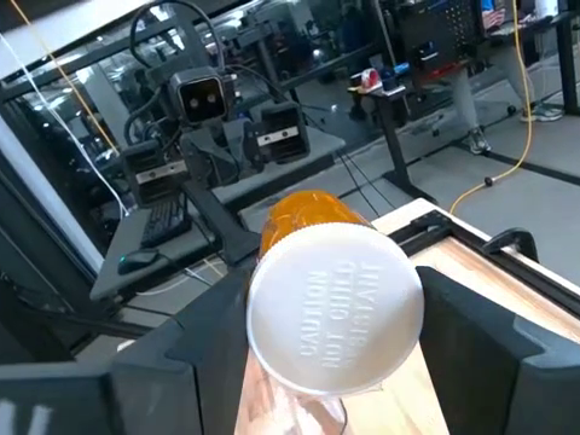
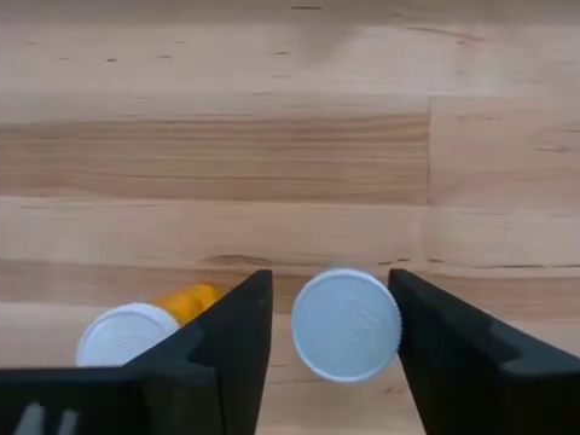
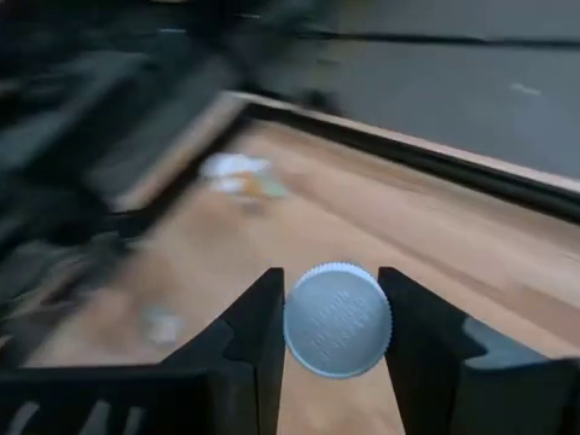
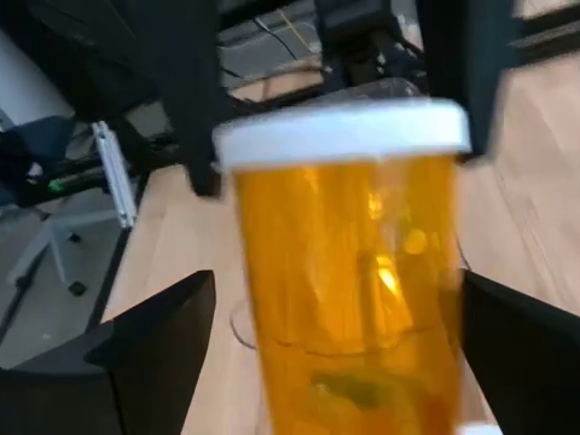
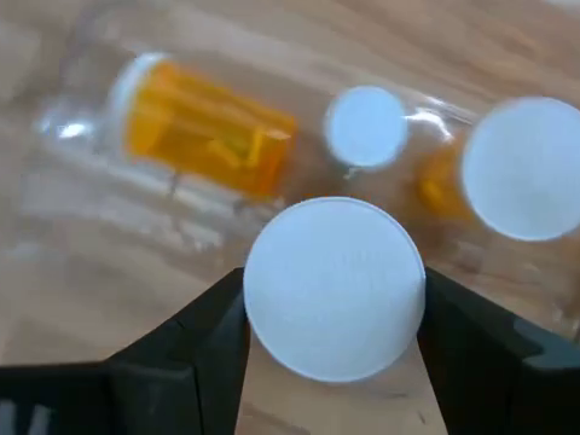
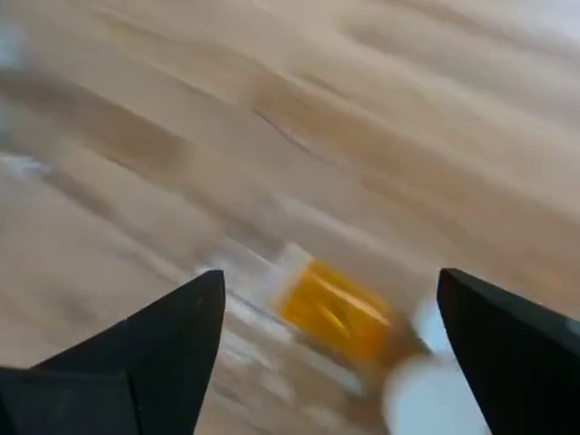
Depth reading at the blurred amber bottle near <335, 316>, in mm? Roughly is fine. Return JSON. {"estimate_mm": 254}
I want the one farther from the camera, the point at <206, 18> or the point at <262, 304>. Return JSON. {"estimate": "point at <206, 18>"}
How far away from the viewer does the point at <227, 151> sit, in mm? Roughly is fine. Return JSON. {"estimate_mm": 307}
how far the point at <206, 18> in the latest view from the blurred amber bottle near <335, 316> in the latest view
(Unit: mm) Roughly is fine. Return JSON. {"estimate_mm": 278}
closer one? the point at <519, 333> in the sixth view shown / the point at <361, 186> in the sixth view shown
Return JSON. {"estimate": "point at <519, 333> in the sixth view shown"}
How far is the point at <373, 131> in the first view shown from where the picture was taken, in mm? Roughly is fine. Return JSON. {"estimate_mm": 3772}
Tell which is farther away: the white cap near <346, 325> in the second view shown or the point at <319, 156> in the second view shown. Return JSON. {"estimate": "point at <319, 156> in the second view shown"}
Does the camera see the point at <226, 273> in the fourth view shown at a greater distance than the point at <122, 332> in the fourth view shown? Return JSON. {"estimate": true}
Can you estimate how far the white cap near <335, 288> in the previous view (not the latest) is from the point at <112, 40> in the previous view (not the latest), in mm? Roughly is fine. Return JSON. {"estimate_mm": 187}
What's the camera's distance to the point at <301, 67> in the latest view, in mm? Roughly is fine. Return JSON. {"estimate_mm": 315}
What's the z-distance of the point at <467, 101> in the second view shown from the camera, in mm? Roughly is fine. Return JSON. {"estimate_mm": 150}
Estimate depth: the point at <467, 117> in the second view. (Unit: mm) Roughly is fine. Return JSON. {"estimate_mm": 150}
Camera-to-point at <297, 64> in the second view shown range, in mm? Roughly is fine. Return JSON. {"estimate_mm": 157}
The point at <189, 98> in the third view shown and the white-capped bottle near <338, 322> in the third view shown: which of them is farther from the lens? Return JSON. {"estimate": "point at <189, 98> in the third view shown"}
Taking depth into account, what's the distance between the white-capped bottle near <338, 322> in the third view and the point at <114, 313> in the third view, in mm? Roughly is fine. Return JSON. {"estimate_mm": 595}
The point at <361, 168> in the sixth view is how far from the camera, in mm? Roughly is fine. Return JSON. {"estimate_mm": 282}
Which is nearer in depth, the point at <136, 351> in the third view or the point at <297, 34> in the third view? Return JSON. {"estimate": "point at <136, 351> in the third view"}
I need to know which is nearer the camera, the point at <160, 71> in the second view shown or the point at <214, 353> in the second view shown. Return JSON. {"estimate": "point at <214, 353> in the second view shown"}
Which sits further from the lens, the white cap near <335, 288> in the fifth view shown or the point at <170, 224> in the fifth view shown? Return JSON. {"estimate": "point at <170, 224> in the fifth view shown"}
